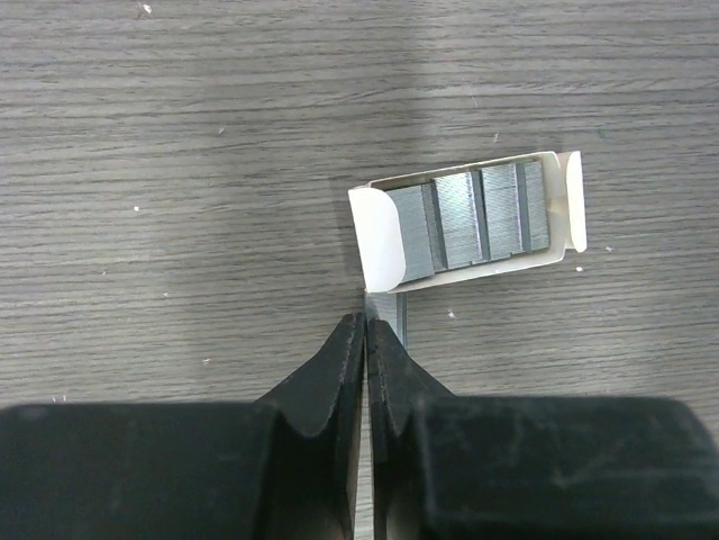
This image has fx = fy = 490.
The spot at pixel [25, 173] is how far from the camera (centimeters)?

Around 13.4 centimeters

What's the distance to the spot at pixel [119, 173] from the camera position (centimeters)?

Around 13.7 centimeters

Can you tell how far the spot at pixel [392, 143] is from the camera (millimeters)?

Around 143 millimeters

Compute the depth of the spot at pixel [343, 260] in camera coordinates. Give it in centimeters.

Around 14.8 centimeters

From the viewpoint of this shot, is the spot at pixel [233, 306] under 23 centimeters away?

Yes

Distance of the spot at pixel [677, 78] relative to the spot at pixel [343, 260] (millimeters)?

Around 118 millimeters

